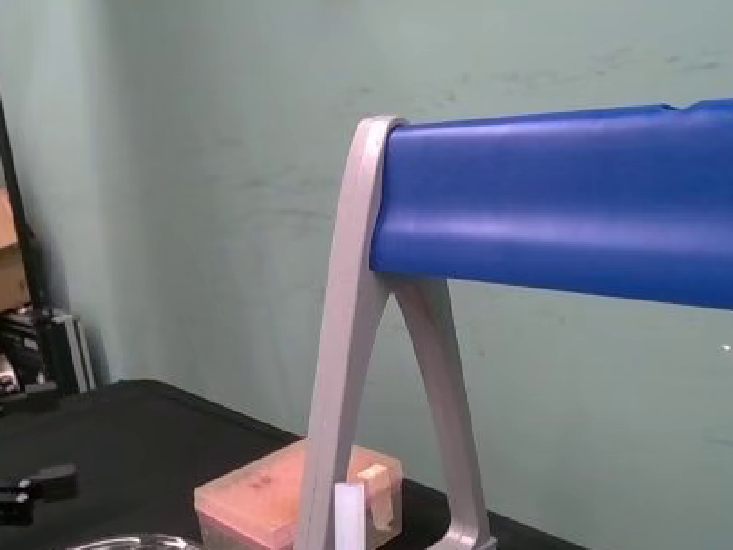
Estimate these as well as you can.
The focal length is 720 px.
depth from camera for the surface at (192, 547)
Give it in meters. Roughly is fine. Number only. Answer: 0.27
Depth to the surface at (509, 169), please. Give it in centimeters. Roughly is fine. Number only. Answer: 30
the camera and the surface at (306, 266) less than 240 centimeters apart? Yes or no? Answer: yes
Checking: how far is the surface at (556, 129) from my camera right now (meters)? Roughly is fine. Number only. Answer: 0.28
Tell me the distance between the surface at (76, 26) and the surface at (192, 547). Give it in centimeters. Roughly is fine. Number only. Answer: 135
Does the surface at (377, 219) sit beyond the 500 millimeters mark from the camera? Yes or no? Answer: no
